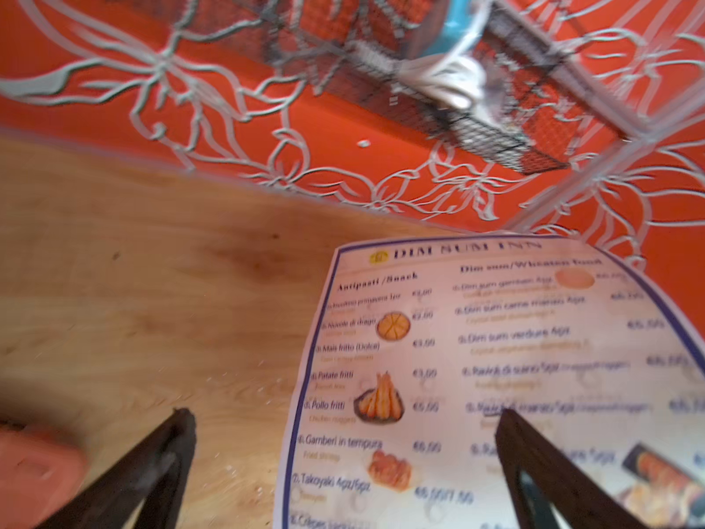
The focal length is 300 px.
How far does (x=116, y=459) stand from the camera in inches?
11.63

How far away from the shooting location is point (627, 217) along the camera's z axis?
2.246 ft

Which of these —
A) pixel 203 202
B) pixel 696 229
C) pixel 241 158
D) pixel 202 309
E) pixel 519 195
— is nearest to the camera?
pixel 202 309

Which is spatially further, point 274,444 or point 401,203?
point 401,203

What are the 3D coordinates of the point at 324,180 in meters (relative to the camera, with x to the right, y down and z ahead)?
(-0.058, -0.161, 0.603)

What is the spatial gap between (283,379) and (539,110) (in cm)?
64.0

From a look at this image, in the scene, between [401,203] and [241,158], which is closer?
[241,158]

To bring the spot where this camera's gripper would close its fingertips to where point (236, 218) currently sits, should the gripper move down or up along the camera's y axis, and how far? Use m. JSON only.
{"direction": "up", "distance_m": 0.121}

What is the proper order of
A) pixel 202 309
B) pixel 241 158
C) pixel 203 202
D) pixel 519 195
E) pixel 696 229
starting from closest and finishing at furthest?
1. pixel 202 309
2. pixel 203 202
3. pixel 241 158
4. pixel 696 229
5. pixel 519 195

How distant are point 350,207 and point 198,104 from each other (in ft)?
1.118

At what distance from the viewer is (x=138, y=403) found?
323mm

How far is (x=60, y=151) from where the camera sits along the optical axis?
0.408 m

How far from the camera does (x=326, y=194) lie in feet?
2.081

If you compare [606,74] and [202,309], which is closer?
[202,309]

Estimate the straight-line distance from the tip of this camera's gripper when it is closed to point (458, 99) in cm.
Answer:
27.7

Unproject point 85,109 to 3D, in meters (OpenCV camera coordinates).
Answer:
(-0.368, -0.200, 0.399)

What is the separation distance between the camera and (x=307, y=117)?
486 millimetres

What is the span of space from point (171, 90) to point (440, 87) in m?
0.370

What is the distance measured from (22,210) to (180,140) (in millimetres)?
209

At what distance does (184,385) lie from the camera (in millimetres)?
351

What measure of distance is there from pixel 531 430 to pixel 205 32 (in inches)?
19.02

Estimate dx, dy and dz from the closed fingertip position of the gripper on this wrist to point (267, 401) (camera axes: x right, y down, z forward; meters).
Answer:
(-0.109, 0.117, 0.289)

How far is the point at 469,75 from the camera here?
0.257 metres

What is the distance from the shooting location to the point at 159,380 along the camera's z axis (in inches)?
13.46

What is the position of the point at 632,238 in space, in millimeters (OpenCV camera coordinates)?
(636, -55, 675)

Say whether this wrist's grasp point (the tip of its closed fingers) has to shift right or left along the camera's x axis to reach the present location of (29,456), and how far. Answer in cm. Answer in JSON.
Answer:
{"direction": "left", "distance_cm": 25.3}

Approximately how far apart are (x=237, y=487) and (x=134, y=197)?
38.7 centimetres
